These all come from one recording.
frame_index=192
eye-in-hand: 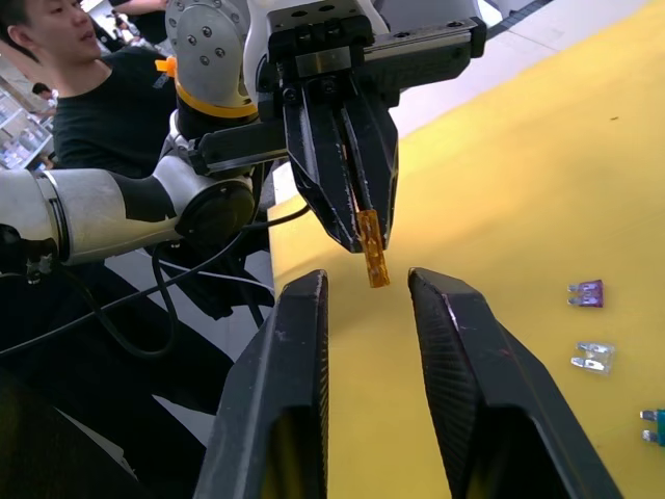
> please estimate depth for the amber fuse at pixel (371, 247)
10.1 cm
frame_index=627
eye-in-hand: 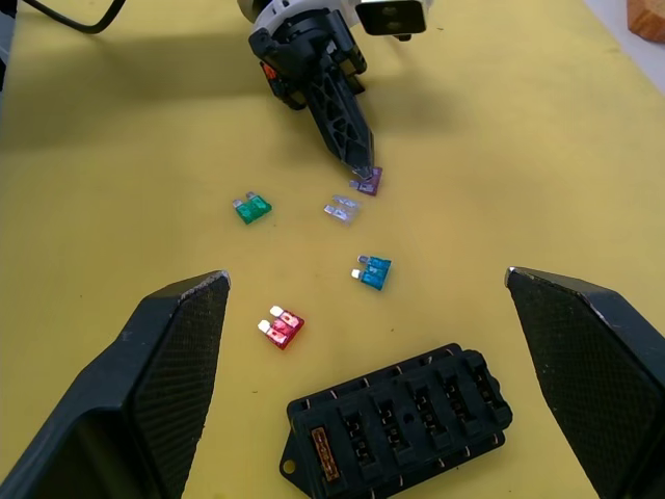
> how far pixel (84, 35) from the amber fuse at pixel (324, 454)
33.3 cm
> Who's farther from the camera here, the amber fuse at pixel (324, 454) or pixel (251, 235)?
pixel (251, 235)
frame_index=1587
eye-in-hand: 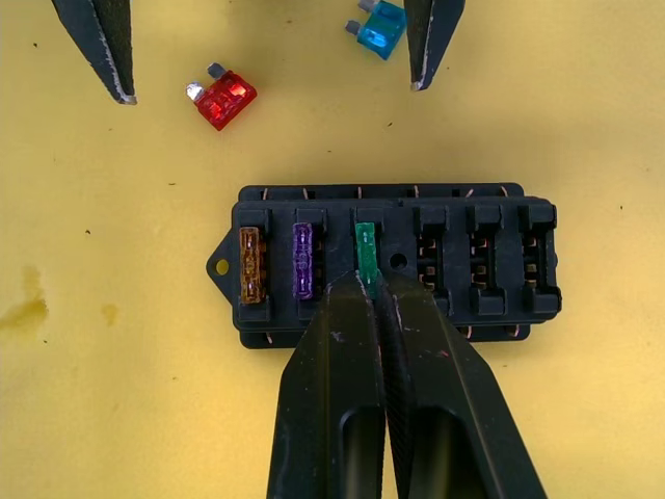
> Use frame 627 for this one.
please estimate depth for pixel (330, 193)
25.9 cm
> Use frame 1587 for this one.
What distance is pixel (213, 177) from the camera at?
13.9 cm
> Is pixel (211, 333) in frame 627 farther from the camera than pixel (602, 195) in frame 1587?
no
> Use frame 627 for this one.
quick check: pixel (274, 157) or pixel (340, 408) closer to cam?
pixel (340, 408)
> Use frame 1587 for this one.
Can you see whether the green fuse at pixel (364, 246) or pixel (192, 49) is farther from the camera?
pixel (192, 49)
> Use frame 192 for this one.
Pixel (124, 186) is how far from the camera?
28.9 cm
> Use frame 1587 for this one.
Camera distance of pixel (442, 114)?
14.8 cm
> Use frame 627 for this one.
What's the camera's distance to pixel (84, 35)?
29.7 cm
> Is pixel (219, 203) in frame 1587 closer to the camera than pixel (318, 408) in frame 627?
yes
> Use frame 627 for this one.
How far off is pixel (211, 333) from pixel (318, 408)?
10.3 cm
